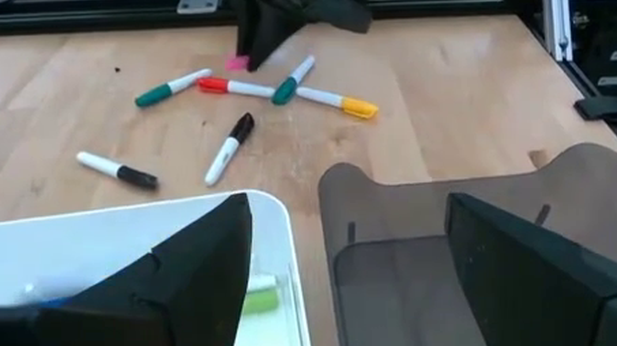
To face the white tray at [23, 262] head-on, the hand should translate 18.0 cm left and 10.9 cm down.
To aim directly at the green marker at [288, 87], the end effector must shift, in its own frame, down.
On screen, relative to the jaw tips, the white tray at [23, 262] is lower.
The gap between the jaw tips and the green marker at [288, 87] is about 35.2 cm.
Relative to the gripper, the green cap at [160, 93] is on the left.
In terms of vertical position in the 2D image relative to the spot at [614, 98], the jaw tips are further down.
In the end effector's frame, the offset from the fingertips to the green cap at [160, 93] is 16.0 cm left, 6.1 cm down and 34.2 cm forward.
